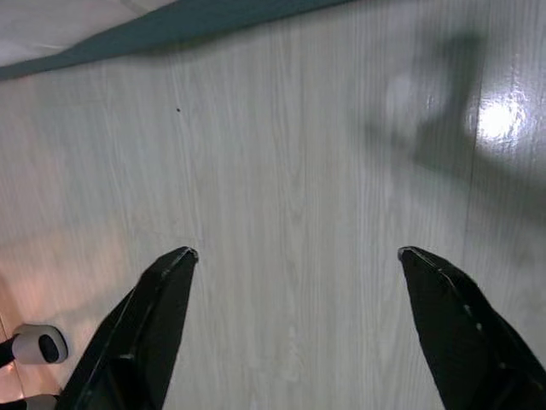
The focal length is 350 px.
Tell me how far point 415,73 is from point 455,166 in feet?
0.356

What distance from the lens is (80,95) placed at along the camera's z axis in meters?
0.615

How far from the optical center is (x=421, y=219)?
394mm

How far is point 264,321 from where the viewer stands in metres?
0.547

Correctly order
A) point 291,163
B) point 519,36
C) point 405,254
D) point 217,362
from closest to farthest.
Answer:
point 405,254, point 519,36, point 291,163, point 217,362

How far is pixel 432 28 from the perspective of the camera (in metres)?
0.345

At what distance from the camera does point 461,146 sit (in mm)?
364

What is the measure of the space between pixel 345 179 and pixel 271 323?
0.261m

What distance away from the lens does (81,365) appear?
6.5 cm

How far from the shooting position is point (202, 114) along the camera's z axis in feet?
1.631

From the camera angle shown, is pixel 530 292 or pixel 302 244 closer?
pixel 530 292

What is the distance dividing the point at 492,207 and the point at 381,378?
275 millimetres

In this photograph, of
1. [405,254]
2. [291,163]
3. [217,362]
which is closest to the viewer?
[405,254]

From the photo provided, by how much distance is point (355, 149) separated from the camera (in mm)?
409

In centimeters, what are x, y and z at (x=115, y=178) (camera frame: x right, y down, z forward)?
(-28.9, -4.7, 62.7)

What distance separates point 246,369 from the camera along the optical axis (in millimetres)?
589

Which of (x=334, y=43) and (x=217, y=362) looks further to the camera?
(x=217, y=362)

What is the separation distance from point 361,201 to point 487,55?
19.5 cm

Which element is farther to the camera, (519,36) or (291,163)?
(291,163)

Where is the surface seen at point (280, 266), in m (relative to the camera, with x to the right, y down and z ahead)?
(0.007, 0.091, 0.506)

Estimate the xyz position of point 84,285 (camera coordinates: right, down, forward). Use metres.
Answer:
(-0.420, 0.179, 0.757)

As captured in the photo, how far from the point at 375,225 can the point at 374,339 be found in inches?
6.44

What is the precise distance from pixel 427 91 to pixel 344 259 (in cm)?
22.4
